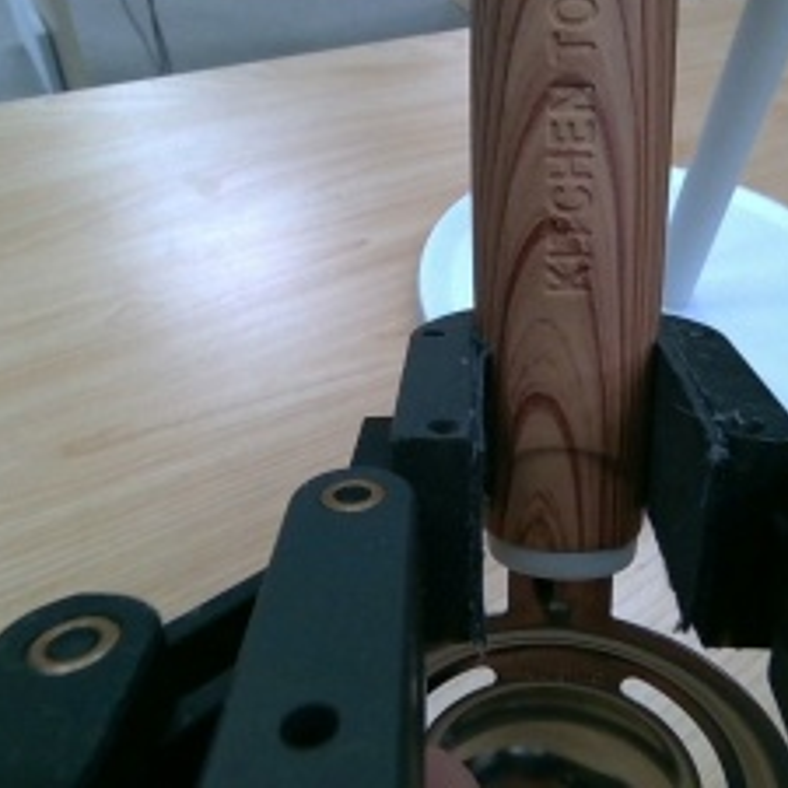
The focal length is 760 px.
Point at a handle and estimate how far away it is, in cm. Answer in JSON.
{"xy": [576, 5], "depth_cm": 8.8}
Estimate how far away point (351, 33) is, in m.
2.092
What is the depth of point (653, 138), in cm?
9.3
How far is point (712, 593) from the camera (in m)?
0.084
